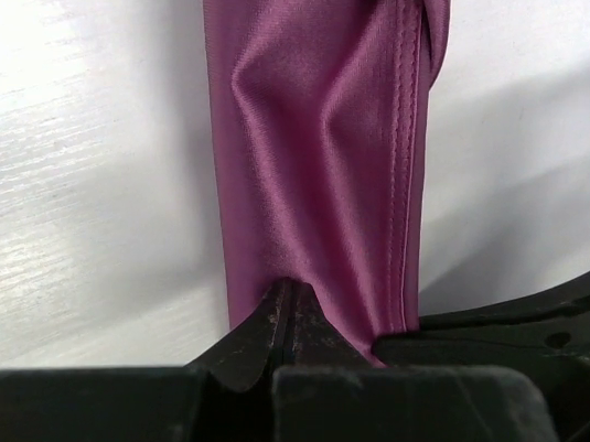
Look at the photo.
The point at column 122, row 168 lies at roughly 5.5 in from the camera.
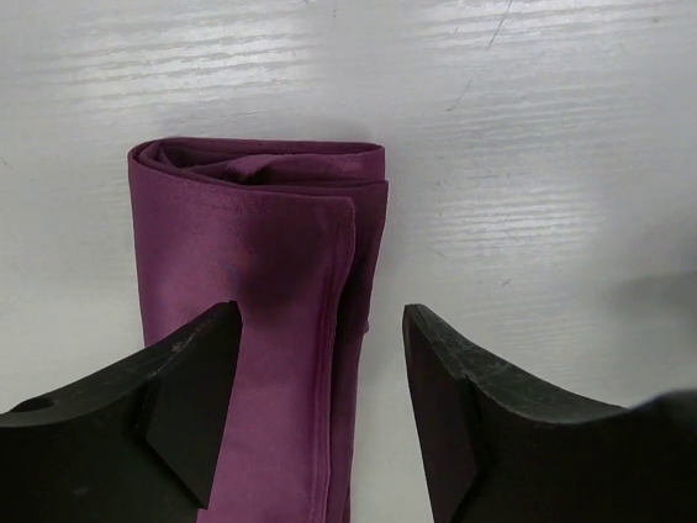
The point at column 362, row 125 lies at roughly 6.6 in from the camera.
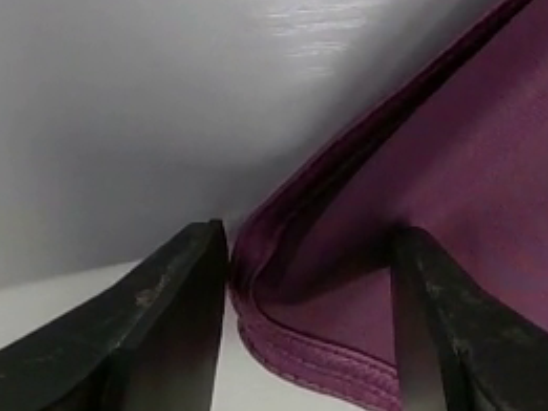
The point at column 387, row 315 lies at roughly 6.5 in from the camera.
